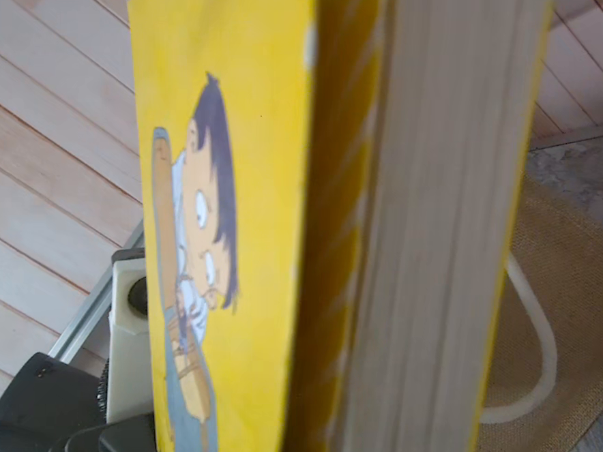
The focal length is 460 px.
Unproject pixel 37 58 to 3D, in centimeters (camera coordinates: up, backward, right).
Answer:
(20.7, -66.8, -34.5)

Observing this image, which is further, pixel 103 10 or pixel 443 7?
pixel 103 10

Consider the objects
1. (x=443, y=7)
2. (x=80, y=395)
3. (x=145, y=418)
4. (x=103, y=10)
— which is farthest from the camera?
(x=103, y=10)

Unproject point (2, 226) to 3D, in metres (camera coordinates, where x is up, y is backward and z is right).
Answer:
(-0.003, -0.667, -0.392)

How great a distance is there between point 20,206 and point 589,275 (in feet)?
2.279

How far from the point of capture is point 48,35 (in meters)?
0.669

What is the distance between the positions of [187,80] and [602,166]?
24.84 inches

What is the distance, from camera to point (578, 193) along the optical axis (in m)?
0.579

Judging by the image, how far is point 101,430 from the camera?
22.6 cm

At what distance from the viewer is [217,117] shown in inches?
3.40

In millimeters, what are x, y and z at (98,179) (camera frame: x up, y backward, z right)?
(59, -687, -279)

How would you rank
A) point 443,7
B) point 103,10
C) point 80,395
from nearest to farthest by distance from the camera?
point 443,7 < point 80,395 < point 103,10

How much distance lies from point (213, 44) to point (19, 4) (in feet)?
2.334

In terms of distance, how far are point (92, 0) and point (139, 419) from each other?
24.63 inches

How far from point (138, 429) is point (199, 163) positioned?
0.527 feet

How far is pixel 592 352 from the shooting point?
0.381 m

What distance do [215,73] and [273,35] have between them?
2.6 centimetres

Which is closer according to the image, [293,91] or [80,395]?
[293,91]

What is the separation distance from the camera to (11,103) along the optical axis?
0.664 m

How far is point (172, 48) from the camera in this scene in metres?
0.117

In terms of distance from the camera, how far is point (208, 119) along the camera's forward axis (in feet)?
0.301

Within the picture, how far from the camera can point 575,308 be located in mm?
372

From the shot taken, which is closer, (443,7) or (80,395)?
(443,7)
